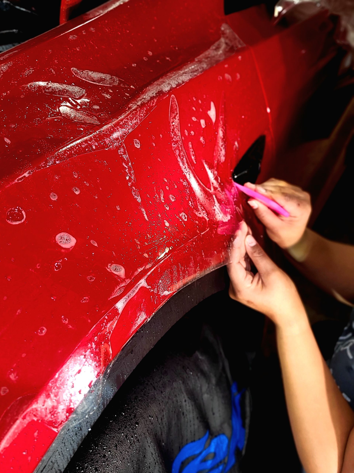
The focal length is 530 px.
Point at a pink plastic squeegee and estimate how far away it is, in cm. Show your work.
Location: (263, 200)
Endpoints: (234, 183), (289, 214)
Size in pixels = sqrt((289 - 234)**2 + (214 - 183)**2) = 63 px
Actual size ~ 10.0 cm
Depth = focal length * actual size / size in pixels = 530 * 10.0 / 63 = 84.1 cm
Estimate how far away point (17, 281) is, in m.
0.580
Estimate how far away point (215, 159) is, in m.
0.774
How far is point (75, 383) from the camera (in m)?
0.588
